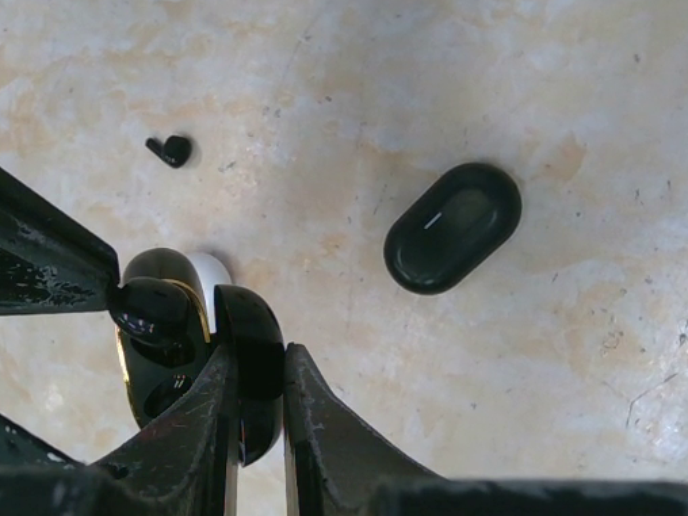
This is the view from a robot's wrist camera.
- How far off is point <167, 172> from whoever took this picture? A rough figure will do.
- 0.33 m
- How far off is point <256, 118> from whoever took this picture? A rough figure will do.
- 0.31 m
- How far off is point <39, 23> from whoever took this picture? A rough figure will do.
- 0.35 m
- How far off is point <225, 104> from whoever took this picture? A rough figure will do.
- 0.31 m
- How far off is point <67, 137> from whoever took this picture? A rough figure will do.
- 0.35 m
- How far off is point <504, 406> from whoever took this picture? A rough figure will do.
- 0.29 m
